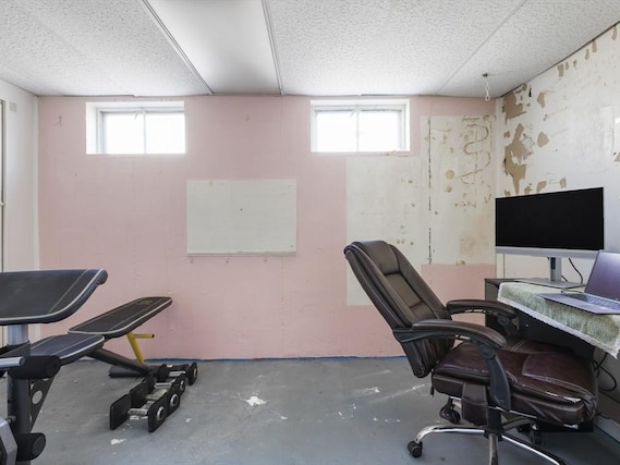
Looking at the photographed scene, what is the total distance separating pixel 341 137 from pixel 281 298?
1.59 metres

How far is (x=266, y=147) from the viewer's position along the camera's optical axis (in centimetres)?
263

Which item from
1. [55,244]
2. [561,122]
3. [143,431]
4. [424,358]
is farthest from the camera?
[55,244]

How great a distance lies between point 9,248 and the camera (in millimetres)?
2409

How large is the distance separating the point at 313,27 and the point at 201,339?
2.52m

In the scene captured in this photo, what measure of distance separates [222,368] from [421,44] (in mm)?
2822

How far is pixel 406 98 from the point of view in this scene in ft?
8.68

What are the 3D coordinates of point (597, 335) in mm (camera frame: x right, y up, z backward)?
(1192, -429, -1208)

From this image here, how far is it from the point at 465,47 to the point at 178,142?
2.43 meters

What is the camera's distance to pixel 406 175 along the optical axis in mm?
2641

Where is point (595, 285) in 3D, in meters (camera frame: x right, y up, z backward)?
(1.47, -0.27, -1.50)

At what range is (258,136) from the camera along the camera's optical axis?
8.63 ft

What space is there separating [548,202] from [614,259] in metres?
0.48

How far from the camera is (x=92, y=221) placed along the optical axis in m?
2.63

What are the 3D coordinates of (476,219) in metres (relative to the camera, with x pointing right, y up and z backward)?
(1.51, 0.12, -2.65)

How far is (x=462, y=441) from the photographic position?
163cm

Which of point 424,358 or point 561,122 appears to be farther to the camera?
point 561,122

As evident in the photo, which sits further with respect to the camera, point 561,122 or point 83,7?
point 561,122

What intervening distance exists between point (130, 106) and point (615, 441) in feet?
13.9

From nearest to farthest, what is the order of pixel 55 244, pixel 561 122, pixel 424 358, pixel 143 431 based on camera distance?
pixel 424 358 < pixel 143 431 < pixel 561 122 < pixel 55 244

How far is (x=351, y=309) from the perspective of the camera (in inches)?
104

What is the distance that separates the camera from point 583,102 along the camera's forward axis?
75.3 inches

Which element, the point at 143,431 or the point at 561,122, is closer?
the point at 143,431
